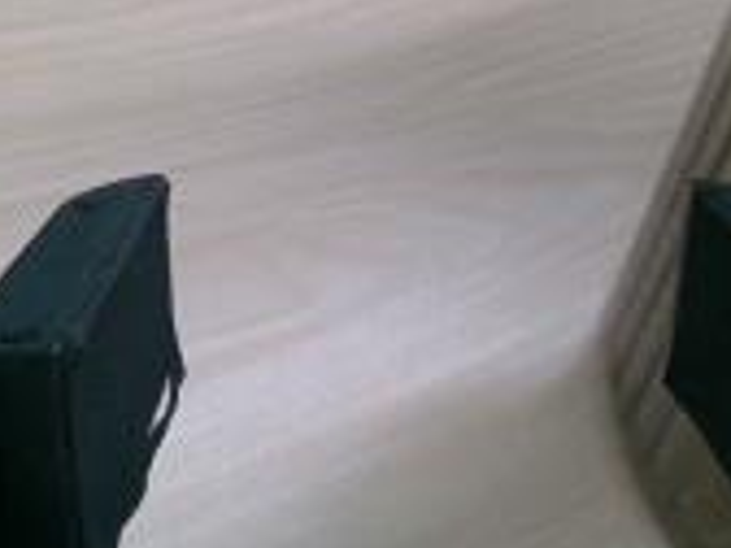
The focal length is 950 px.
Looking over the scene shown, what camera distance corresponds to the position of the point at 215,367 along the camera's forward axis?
0.228 metres

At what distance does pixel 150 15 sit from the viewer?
0.313 metres

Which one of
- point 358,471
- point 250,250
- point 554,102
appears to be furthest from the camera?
point 554,102

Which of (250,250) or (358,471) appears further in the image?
(250,250)

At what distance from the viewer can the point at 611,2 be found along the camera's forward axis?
361mm

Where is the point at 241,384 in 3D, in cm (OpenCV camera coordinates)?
(-2.9, 2.6, 22.5)

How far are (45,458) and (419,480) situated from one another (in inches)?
5.95

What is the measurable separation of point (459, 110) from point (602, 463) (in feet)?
0.415

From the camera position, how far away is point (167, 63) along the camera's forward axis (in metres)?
0.297

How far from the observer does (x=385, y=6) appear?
1.107 feet

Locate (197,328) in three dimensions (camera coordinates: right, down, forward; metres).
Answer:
(-0.041, 0.013, 0.233)

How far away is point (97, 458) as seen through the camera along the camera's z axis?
0.255ft

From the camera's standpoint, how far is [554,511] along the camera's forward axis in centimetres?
21.6

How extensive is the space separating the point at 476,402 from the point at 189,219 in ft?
0.298

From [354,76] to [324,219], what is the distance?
6.7cm

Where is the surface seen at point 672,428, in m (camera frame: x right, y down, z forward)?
(0.067, 0.033, 0.211)

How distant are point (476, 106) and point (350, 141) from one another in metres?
0.047

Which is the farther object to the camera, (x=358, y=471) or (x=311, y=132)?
(x=311, y=132)

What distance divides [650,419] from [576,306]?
4.6 cm

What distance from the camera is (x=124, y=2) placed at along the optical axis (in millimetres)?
316

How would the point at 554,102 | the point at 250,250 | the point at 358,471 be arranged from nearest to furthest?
the point at 358,471 → the point at 250,250 → the point at 554,102

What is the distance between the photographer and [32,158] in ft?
0.861

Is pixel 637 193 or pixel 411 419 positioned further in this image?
pixel 637 193
